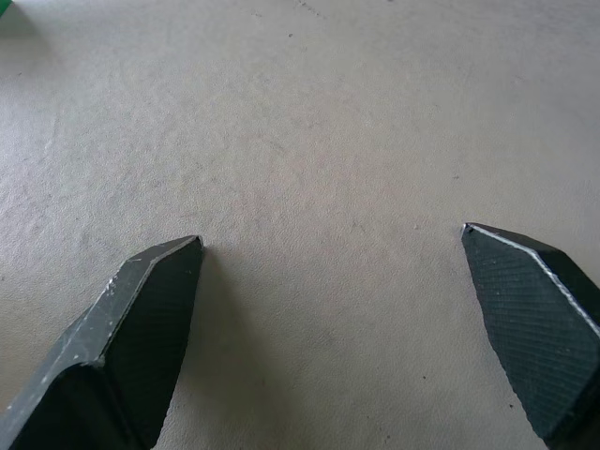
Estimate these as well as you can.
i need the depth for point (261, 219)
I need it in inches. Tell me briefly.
Estimated at 4.3 in.
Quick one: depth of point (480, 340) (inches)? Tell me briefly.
3.6 in or so.
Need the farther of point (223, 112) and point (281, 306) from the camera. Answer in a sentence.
Point (223, 112) is farther.
